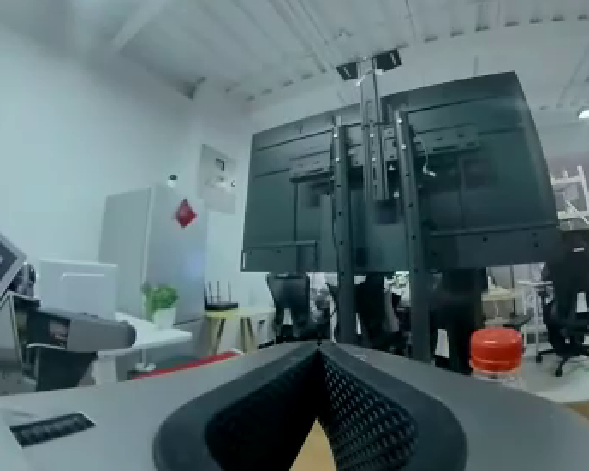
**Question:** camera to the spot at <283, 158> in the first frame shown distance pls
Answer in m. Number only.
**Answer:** 1.14

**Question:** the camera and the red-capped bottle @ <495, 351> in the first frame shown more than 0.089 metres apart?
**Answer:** Yes.

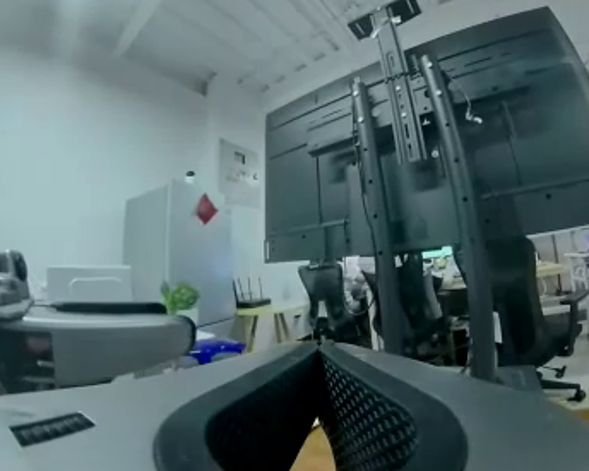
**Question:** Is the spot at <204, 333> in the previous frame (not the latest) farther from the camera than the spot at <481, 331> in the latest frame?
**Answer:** Yes.

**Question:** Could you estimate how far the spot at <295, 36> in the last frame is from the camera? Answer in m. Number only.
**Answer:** 1.96

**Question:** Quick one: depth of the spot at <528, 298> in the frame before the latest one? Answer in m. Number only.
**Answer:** 2.13

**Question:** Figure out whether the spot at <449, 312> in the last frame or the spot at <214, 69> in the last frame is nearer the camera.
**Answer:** spot at <449, 312> in the last frame

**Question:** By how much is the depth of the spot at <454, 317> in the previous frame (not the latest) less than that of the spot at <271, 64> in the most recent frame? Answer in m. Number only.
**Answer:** 1.04

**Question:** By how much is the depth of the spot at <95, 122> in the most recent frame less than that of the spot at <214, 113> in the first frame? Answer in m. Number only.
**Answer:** 0.84

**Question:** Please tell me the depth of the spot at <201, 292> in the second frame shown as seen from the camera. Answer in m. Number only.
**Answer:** 1.55

